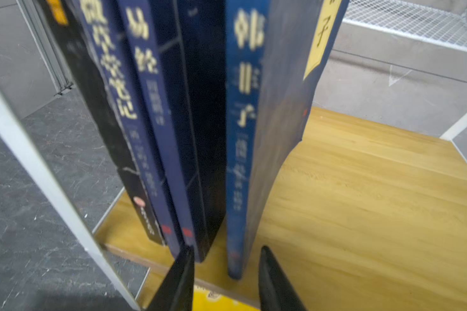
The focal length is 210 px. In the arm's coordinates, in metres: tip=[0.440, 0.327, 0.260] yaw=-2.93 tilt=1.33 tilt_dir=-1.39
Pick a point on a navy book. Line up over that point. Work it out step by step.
Navy book: at (190, 19)
Spot straight below the gripper: (227, 263)
Error right in the picture ~ -0.021 m
Error up in the picture ~ 0.022 m
Picture right, in the arm's axes = (cos(yaw), sin(yaw)) = (cos(-2.93), sin(-2.93)) = (-0.978, -0.210)
Picture up, in the arm's axes = (-sin(yaw), cos(yaw)) = (0.210, -0.978)
Move = error right * picture right + error up * picture up = -0.021 * (-0.978, -0.210) + 0.022 * (0.210, -0.978) = (0.025, -0.017) m
Goal = tip + move = (0.440, 0.327) + (0.025, -0.017) = (0.465, 0.310) m
Length of the move = sqrt(0.025**2 + (-0.017)**2) = 0.030 m
Lined up to begin with (within 0.02 m)? 0.030 >= 0.02, so no
